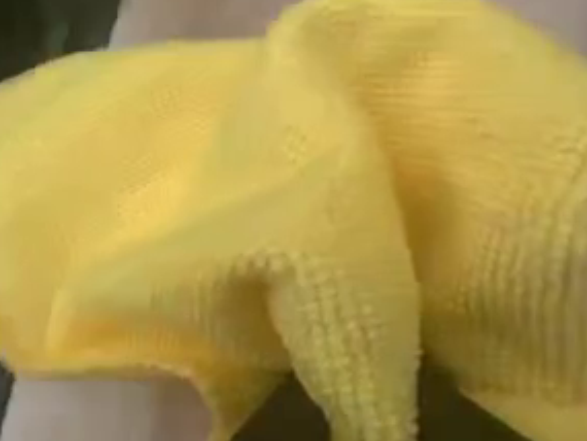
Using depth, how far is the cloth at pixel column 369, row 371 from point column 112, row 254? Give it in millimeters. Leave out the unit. 61
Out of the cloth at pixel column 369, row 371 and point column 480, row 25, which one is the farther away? point column 480, row 25
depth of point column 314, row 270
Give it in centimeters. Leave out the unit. 9.3
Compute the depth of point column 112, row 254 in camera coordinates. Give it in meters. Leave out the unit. 0.128
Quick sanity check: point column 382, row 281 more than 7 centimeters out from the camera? yes
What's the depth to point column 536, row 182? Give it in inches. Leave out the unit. 3.9
